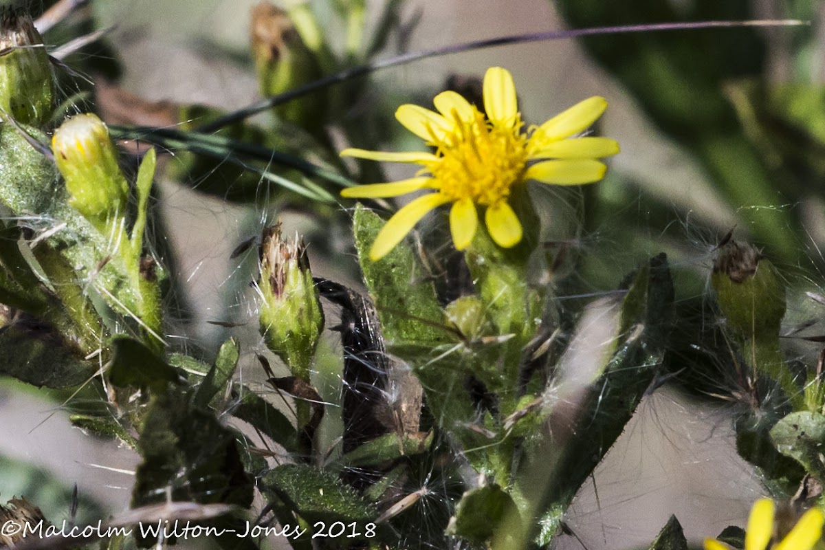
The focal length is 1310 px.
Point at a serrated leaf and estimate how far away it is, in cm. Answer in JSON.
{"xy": [399, 287], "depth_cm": 10.0}
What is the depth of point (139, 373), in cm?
9.2
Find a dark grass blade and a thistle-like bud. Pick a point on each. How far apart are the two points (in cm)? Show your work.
Dark grass blade: pixel (474, 45), depth ≈ 12.4 cm
Thistle-like bud: pixel (289, 301), depth ≈ 10.0 cm
Offset across the image ≈ 2.8 cm
Depth offset = 12.4 - 10.0 = 2.4 cm
Distance = √(offset across the image² + depth offset²) = √(2.8² + 2.4²) = 3.7 cm
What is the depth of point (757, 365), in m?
0.103
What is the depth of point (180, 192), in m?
0.135
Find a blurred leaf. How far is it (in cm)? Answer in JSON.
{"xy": [610, 390], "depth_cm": 10.0}
